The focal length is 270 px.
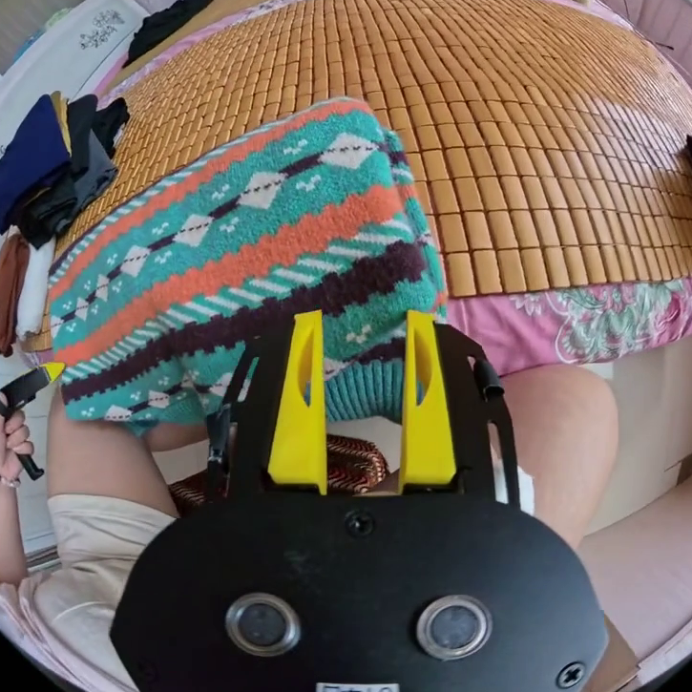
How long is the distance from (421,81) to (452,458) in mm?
396

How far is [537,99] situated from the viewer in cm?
18.6

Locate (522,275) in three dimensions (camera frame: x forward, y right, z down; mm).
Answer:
(195, 153, -58)

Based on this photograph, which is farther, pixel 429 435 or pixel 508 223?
pixel 508 223

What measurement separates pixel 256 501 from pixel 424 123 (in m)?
0.34

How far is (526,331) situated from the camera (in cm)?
20.3

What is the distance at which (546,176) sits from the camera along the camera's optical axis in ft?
0.62

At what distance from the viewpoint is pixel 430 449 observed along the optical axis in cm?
6.6

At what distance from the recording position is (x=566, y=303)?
0.19 m

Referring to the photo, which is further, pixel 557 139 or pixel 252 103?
pixel 252 103

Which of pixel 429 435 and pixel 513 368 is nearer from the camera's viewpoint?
pixel 429 435

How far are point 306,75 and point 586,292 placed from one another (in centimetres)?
45.3

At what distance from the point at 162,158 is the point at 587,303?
59.4 cm

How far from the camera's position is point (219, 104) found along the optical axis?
293 millimetres

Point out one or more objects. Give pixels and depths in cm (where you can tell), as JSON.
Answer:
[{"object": "sweater", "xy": [254, 247]}, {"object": "bamboo mat", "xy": [532, 133], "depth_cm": 19.0}]

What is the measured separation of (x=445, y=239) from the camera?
21.0 centimetres

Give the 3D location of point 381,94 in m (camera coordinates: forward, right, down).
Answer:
(0.230, 0.039, -0.302)

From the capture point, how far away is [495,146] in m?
0.20
